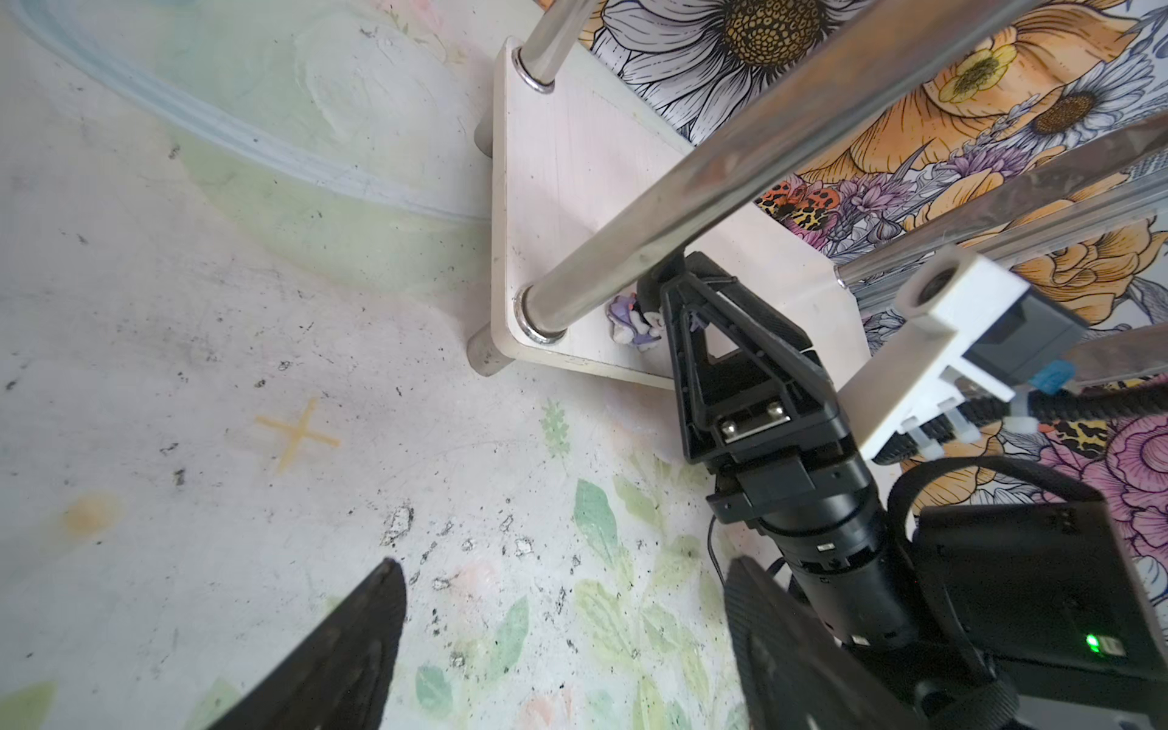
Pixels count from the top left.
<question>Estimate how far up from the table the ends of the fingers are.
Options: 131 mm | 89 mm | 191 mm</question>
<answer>131 mm</answer>
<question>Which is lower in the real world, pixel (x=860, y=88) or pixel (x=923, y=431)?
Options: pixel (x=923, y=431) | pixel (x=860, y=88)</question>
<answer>pixel (x=923, y=431)</answer>
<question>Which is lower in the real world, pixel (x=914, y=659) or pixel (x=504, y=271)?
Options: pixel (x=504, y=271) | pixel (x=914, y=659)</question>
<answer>pixel (x=504, y=271)</answer>
